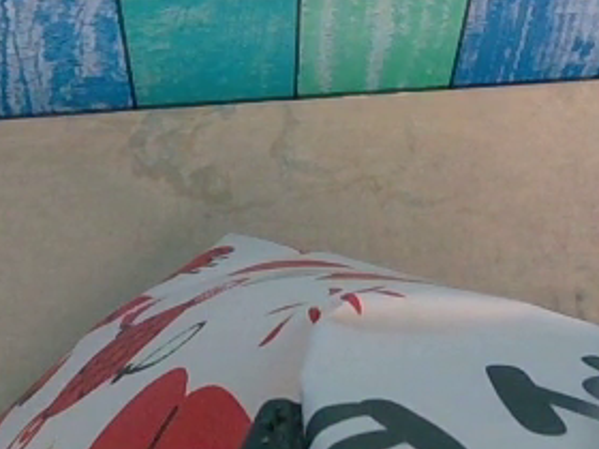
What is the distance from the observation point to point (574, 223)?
431 millimetres

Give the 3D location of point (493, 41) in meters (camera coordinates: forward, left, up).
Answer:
(0.479, -0.113, 0.107)

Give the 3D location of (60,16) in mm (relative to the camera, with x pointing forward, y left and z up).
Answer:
(430, 125, 109)

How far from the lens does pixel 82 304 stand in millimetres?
397

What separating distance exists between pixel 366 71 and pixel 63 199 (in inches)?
7.38

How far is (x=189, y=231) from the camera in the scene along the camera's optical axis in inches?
16.61

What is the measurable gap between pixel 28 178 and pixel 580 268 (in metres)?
0.28

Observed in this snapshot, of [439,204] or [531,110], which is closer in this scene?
[439,204]

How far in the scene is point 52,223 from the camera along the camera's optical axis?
0.42 metres

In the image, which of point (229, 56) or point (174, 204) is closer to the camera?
point (174, 204)

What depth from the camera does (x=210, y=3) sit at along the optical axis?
17.09 inches

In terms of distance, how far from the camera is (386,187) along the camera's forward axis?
44.1 cm

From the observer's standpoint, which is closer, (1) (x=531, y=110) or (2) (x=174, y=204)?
(2) (x=174, y=204)

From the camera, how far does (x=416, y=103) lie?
47.4cm

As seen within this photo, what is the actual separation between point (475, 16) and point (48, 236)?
259mm

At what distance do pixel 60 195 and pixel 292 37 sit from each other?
0.496 ft

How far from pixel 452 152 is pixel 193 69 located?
0.500 ft

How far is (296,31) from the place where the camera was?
17.99 inches

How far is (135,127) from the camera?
0.46 metres

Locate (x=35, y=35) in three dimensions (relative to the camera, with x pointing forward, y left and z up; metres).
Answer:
(0.438, 0.141, 0.101)
